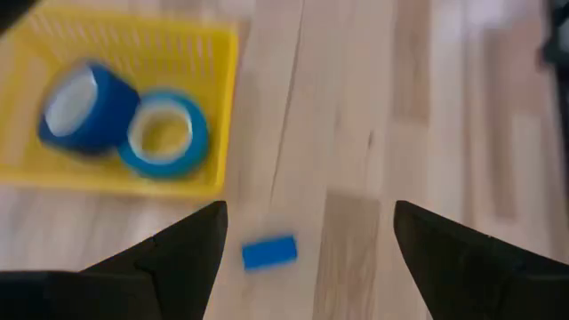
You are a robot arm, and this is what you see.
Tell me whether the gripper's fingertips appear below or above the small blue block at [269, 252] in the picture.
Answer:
Above
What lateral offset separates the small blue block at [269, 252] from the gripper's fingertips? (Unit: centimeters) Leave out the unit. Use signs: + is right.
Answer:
-2.2
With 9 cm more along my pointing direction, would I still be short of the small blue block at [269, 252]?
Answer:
Nope
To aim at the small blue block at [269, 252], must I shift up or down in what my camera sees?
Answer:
down
